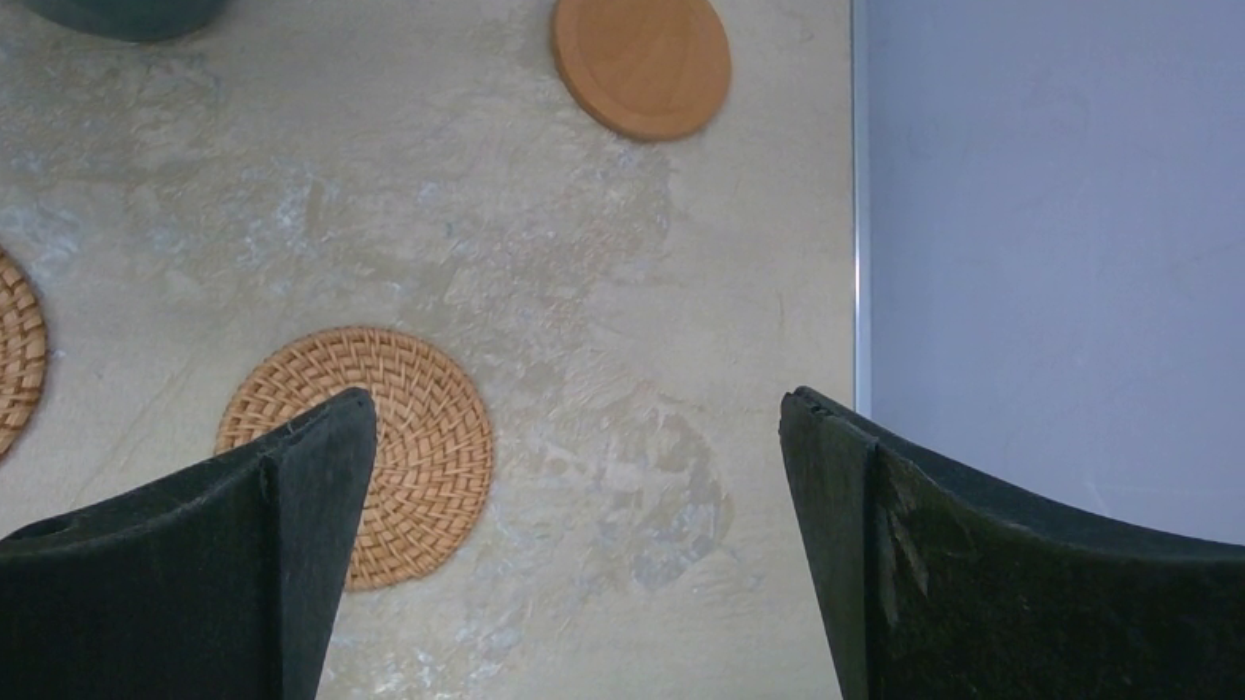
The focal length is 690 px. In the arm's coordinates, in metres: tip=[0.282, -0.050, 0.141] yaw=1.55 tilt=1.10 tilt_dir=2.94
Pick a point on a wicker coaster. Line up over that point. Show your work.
Wicker coaster: pixel (434, 457)
Spot straight below the gripper: (473, 423)
Error right in the image ≈ -0.014 m
Error up in the image ≈ -0.013 m
Image right, in the arm's axes = (cos(yaw), sin(yaw)) = (cos(1.55), sin(1.55)) = (0.021, 1.000)
Image up, in the arm's axes = (-sin(yaw), cos(yaw)) = (-1.000, 0.021)
Move = error right × image right + error up × image up = -0.014 × (0.021, 1.000) + (-0.013) × (-1.000, 0.021) = (0.013, -0.014) m
New position = tip + move = (0.282, -0.050) + (0.013, -0.014) = (0.295, -0.064) m
Distance to move = √(0.013² + (-0.014)²) = 0.019 m
Lined up to begin with (within 0.02 m)? 0.019 < 0.02, so yes
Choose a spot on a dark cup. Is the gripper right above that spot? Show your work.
Dark cup: pixel (167, 0)
Spot straight below the gripper: (473, 423)
Error right in the image ≈ -0.113 m
Error up in the image ≈ 0.141 m
Image right, in the arm's axes = (cos(yaw), sin(yaw)) = (cos(1.55), sin(1.55)) = (0.021, 1.000)
Image up, in the arm's axes = (-sin(yaw), cos(yaw)) = (-1.000, 0.021)
Move = error right × image right + error up × image up = -0.113 × (0.021, 1.000) + 0.141 × (-1.000, 0.021) = (-0.143, -0.110) m
New position = tip + move = (0.282, -0.050) + (-0.143, -0.110) = (0.139, -0.160) m
Distance to move = √((-0.143)² + (-0.110)²) = 0.180 m
Lined up (within 0.02 m)? 0.180 ≥ 0.02, so no
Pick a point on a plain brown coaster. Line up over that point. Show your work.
Plain brown coaster: pixel (639, 34)
Spot straight below the gripper: (473, 423)
Error right in the image ≈ 0.071 m
Error up in the image ≈ 0.180 m
Image right, in the arm's axes = (cos(yaw), sin(yaw)) = (cos(1.55), sin(1.55)) = (0.021, 1.000)
Image up, in the arm's axes = (-sin(yaw), cos(yaw)) = (-1.000, 0.021)
Move = error right × image right + error up × image up = 0.071 × (0.021, 1.000) + 0.180 × (-1.000, 0.021) = (-0.179, 0.075) m
New position = tip + move = (0.282, -0.050) + (-0.179, 0.075) = (0.103, 0.025) m
Distance to move = √((-0.179)² + 0.075²) = 0.194 m
Lined up to begin with (within 0.02 m)? 0.194 ≥ 0.02, so no
